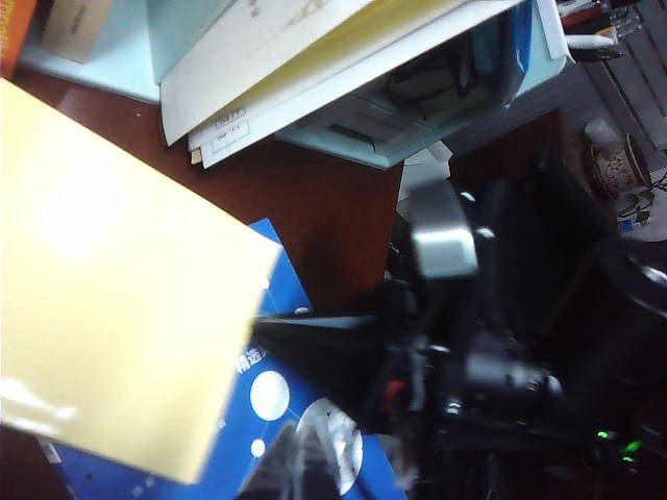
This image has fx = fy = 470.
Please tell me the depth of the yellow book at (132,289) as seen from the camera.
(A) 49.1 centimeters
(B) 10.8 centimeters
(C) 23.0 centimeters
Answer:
(C)
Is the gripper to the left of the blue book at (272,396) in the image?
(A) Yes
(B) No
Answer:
(B)
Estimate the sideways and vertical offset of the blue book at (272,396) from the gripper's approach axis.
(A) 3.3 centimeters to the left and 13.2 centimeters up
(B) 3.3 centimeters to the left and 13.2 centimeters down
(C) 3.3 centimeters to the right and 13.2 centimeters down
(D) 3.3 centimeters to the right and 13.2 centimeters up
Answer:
(B)
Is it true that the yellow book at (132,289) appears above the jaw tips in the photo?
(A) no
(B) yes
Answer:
(B)
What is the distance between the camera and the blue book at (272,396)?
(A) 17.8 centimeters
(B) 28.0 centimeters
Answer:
(B)
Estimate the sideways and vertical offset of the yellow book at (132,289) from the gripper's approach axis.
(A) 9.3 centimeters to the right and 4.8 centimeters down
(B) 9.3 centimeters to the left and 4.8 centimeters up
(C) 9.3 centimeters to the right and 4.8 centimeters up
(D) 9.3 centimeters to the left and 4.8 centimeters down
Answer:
(D)
